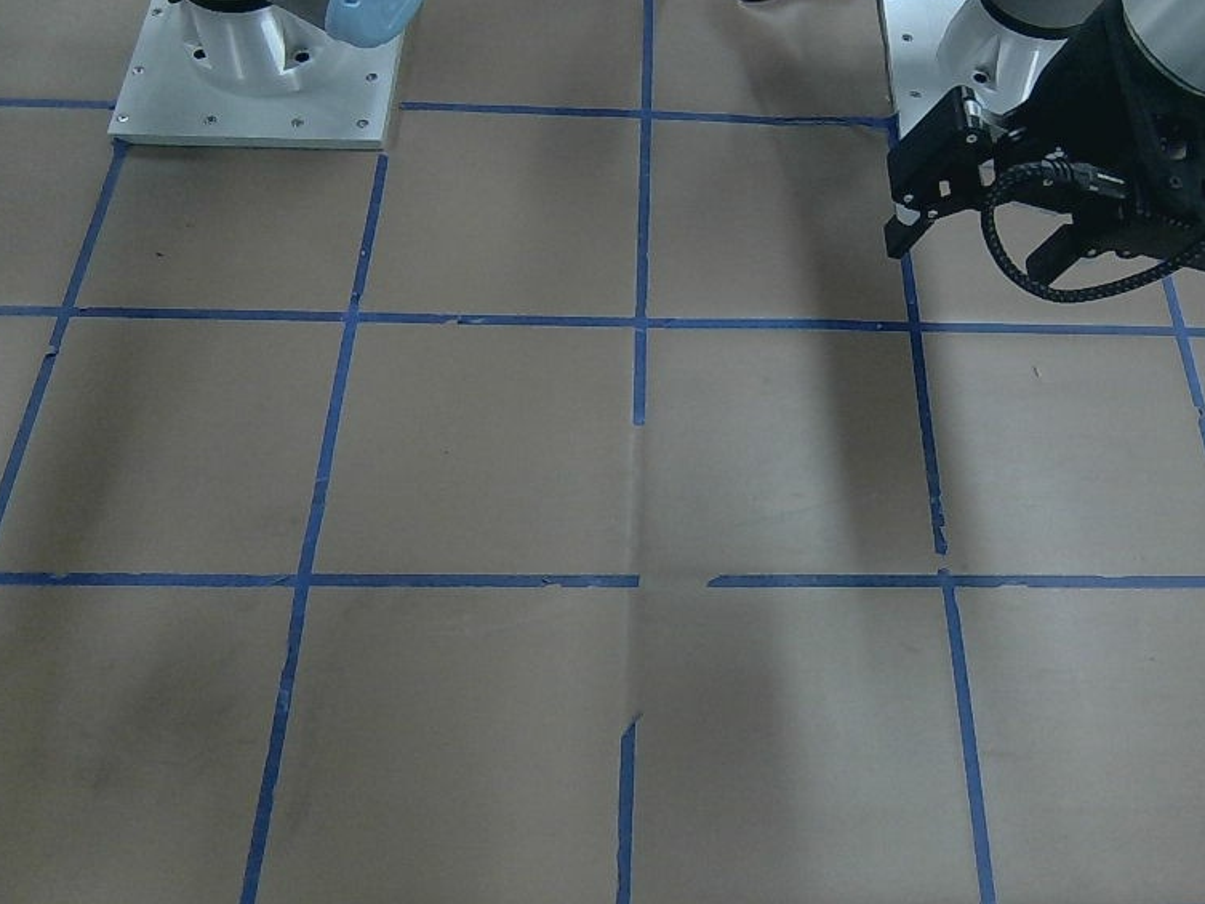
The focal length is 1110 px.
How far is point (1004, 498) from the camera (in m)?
0.900
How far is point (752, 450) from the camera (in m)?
0.913
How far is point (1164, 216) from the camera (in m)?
0.444
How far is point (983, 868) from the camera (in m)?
0.761
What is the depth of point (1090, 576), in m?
0.871
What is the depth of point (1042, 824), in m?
0.777
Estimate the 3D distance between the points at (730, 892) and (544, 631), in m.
0.225
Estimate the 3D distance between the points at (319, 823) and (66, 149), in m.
0.685
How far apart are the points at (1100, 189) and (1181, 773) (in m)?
0.528
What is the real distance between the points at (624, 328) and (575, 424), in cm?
10.4
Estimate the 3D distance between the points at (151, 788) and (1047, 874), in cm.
61.7
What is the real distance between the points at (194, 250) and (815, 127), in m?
0.584
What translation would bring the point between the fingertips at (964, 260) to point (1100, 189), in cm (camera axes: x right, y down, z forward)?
1.7, -0.4, -17.5
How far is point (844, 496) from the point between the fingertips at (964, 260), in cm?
31.7
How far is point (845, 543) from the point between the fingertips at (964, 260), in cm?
32.1
